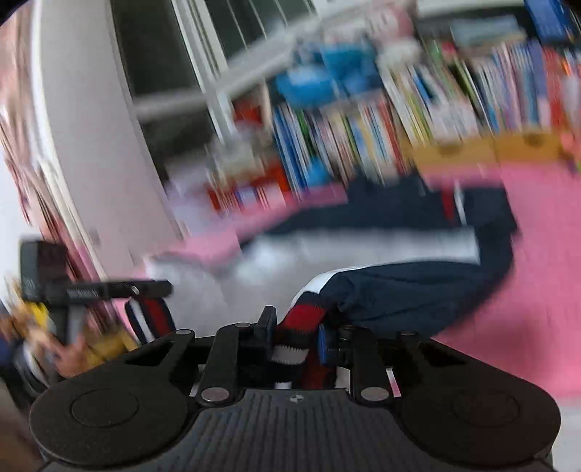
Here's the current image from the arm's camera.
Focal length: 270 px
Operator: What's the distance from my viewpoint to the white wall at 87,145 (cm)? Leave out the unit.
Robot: 63.1
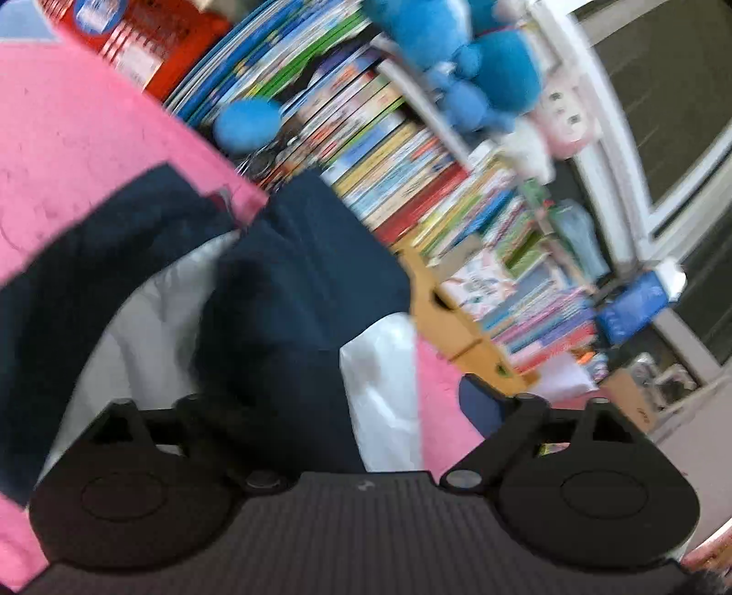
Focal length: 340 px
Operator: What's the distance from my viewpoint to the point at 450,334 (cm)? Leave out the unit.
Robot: 56.1
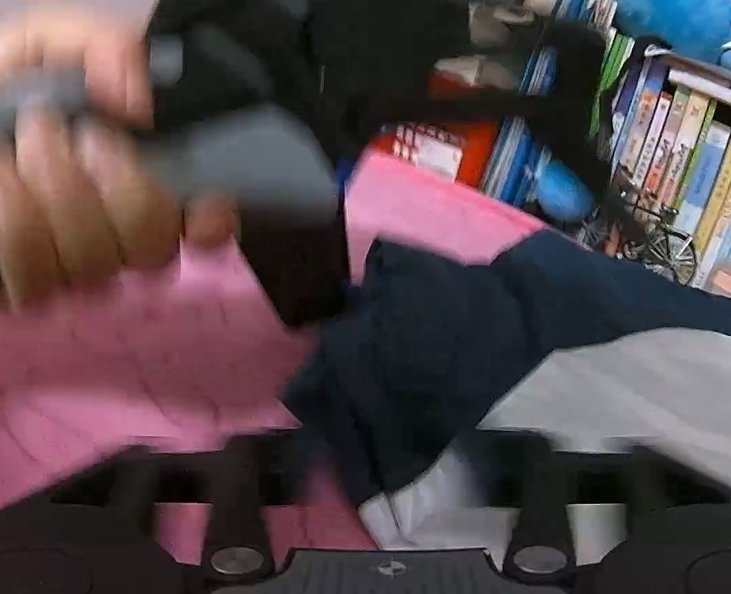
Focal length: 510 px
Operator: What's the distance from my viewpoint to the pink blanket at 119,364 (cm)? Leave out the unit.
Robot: 20.6
